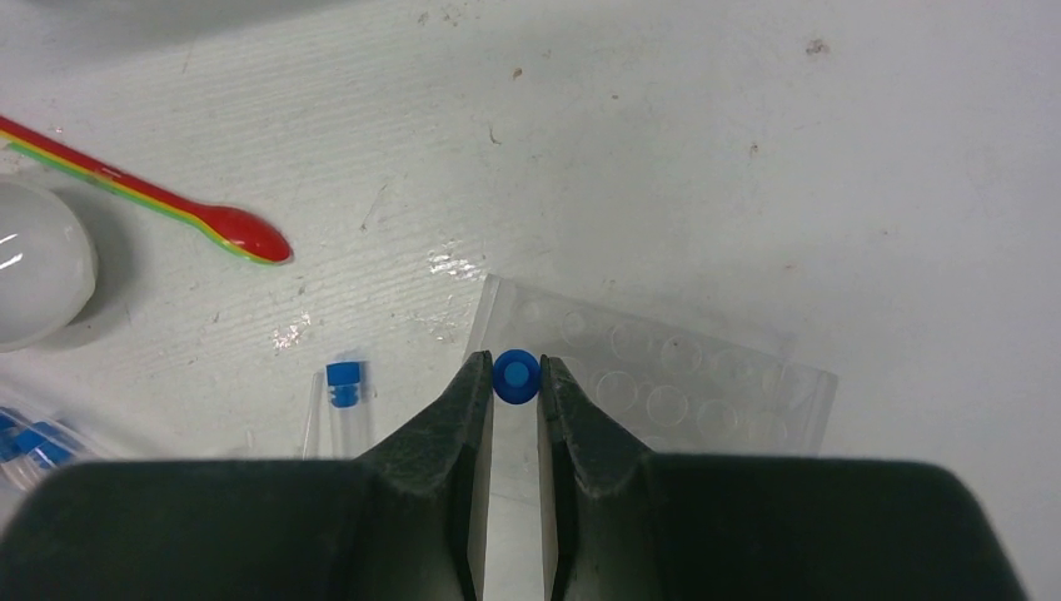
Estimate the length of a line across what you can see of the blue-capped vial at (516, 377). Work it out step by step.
Real size ≈ 1.4 cm
Opposite edges: (516, 349), (516, 405)
Apparent size = 405 - 349 = 56 px
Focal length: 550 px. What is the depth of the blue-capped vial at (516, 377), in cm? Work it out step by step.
Depth = focal length × real size / apparent size = 550 × 1.4 / 56 = 13.8 cm
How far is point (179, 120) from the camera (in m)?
0.222
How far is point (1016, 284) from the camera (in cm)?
23.4
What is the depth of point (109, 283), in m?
0.219
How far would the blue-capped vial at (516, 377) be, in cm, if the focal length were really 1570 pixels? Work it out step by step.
Depth = focal length × real size / apparent size = 1570 × 1.4 / 56 = 39.2 cm
